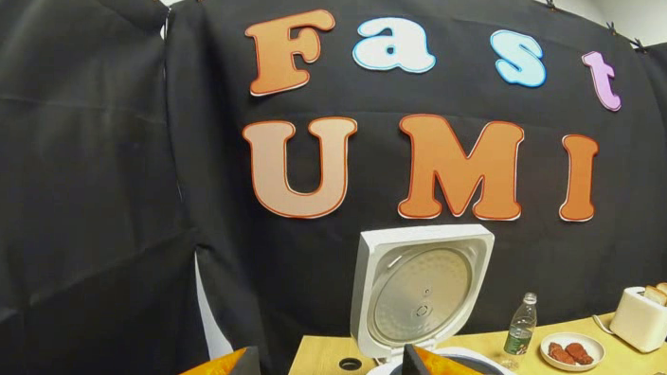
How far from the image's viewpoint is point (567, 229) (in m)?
0.73

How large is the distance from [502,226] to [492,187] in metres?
0.13

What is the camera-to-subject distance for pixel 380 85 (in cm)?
80.0

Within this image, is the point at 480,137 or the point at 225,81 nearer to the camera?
the point at 480,137

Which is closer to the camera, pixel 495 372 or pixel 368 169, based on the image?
pixel 495 372

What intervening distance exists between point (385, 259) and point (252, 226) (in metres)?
0.63

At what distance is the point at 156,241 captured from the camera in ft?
2.30

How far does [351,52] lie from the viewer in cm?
80.9

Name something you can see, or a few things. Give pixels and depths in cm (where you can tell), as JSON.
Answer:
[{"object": "open rice cooker", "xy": [417, 339]}, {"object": "toaster", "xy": [644, 316]}, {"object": "bottle", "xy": [521, 326], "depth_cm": 52.6}, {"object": "plate", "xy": [571, 351]}]

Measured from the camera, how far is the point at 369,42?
0.80 meters

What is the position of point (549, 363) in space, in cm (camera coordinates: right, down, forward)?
(57.6, 48.5, 50.4)

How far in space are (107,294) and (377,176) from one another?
74.0 cm

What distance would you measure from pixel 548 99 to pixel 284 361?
4.492 feet

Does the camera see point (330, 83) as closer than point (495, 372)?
No

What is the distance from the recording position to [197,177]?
892mm

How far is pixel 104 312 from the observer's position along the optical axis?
449 mm

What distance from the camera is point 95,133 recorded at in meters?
0.53

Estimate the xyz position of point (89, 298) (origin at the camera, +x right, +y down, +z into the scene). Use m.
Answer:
(-0.491, 0.230, 0.419)
